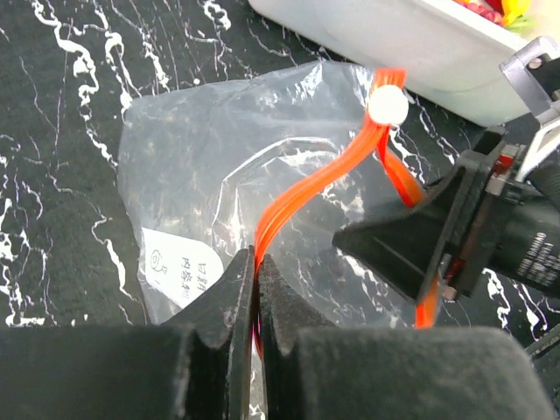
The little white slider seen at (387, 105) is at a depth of one hundred forty-nine millimetres.
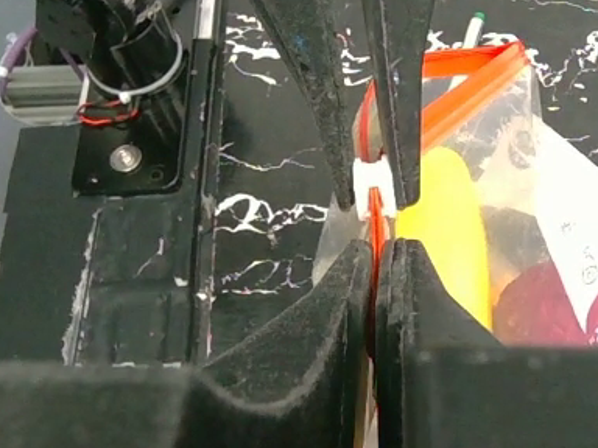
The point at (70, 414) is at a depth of thirty-five millimetres.
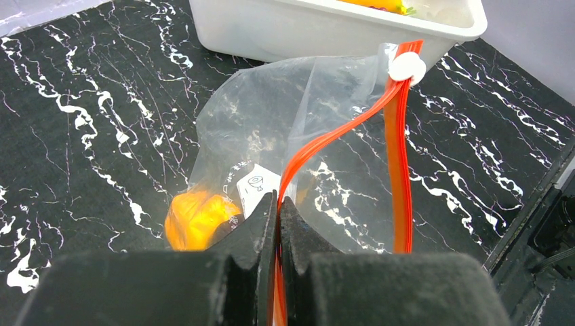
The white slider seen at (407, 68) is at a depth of one hundred forty-seven millimetres.
